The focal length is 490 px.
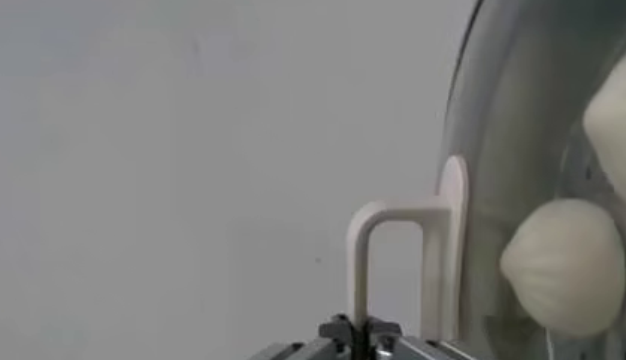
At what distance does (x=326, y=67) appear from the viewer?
0.52m

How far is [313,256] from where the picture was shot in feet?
1.79

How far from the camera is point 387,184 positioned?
532mm

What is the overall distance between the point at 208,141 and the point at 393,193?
20.6 centimetres

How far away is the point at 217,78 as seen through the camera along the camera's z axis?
52.3cm

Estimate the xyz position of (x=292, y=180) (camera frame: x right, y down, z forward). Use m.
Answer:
(-0.022, 0.001, 0.534)

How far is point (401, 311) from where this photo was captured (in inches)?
21.62

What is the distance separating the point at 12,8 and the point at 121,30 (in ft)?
0.37

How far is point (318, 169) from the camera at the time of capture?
53.2cm

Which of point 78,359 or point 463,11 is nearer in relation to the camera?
point 463,11

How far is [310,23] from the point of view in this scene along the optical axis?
1.684ft

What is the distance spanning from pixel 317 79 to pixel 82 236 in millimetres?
312

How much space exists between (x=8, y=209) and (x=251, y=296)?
0.28 m

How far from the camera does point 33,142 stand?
1.773 feet

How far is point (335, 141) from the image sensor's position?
1.733ft

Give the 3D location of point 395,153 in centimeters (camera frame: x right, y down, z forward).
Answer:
(8.9, -2.8, 52.7)

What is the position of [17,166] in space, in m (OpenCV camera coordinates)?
(-0.321, -0.014, 0.544)

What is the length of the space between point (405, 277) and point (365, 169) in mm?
130

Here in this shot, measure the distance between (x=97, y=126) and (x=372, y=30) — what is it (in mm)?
307

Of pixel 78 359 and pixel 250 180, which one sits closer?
pixel 250 180
